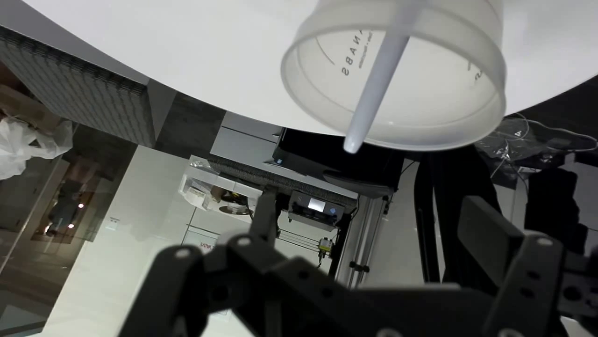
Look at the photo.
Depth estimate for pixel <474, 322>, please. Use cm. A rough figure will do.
8 cm
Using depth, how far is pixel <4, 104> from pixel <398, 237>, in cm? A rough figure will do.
229 cm
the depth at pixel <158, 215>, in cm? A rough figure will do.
433 cm
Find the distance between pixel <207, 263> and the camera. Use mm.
112 mm
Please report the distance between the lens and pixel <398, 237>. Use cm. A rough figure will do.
193 cm
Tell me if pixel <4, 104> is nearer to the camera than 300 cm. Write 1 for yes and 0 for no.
1
